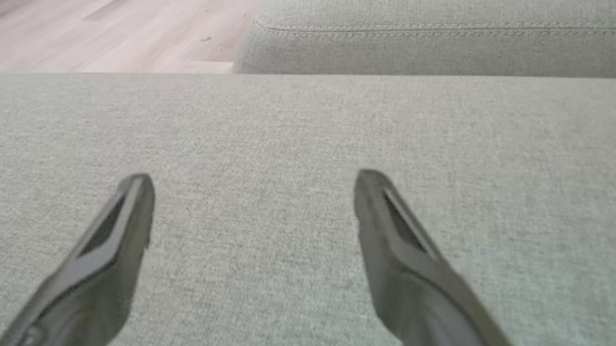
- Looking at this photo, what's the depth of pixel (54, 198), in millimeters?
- I'd estimate 206mm.
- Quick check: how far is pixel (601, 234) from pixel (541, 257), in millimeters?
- Close to 24mm.
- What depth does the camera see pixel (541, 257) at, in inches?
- Around 6.4in.
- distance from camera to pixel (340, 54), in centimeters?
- Roughly 47.6cm.
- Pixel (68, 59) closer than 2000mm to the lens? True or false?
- true
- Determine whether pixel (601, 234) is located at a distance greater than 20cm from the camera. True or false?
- false
